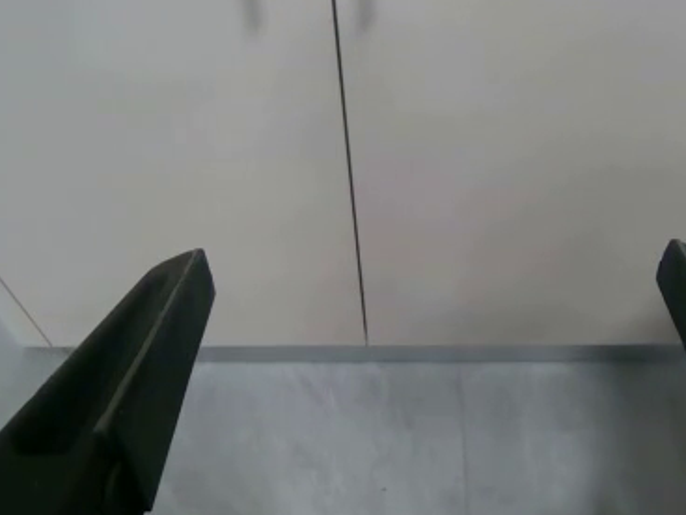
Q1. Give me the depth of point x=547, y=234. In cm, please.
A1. 58.7 cm from the camera.

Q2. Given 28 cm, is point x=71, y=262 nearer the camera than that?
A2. No.

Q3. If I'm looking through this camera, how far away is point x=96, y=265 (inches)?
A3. Close to 25.6 in.

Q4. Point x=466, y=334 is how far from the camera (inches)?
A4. Looks like 27.9 in.

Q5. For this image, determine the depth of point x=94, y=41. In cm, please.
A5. It's 47.4 cm away.

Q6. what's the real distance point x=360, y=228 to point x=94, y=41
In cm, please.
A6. Approximately 26.8 cm.

